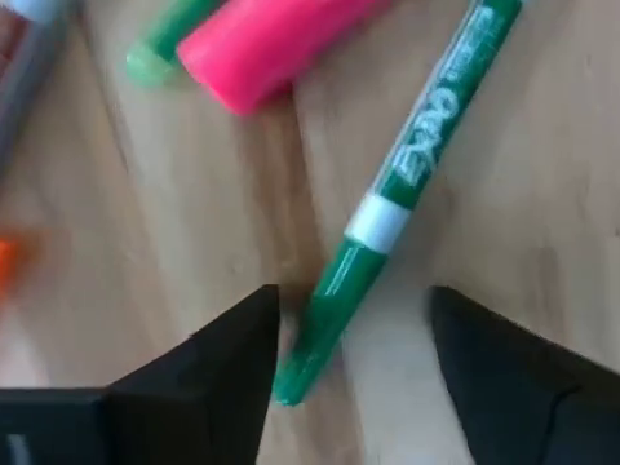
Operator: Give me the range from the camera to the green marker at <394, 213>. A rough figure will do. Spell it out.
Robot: Ten centimetres.
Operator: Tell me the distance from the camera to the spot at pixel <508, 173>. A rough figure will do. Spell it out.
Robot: Ten centimetres.
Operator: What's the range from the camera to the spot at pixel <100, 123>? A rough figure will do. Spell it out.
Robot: Eleven centimetres.
